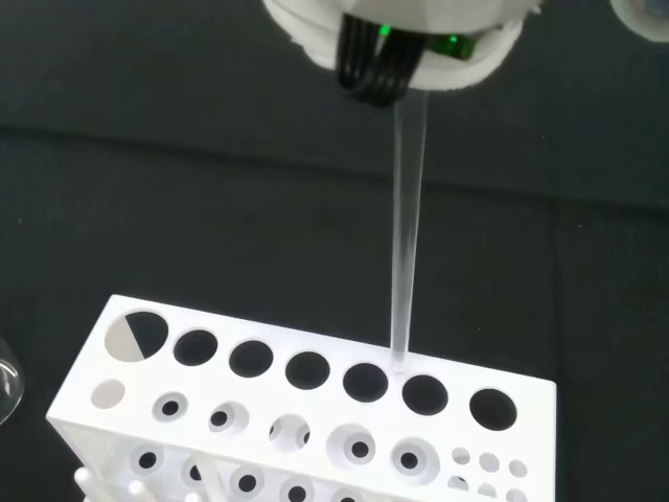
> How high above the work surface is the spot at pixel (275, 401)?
8.6cm
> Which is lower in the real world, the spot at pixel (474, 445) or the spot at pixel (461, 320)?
the spot at pixel (461, 320)
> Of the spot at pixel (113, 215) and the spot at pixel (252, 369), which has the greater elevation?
the spot at pixel (252, 369)
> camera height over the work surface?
36.6cm
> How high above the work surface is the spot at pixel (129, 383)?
8.5cm
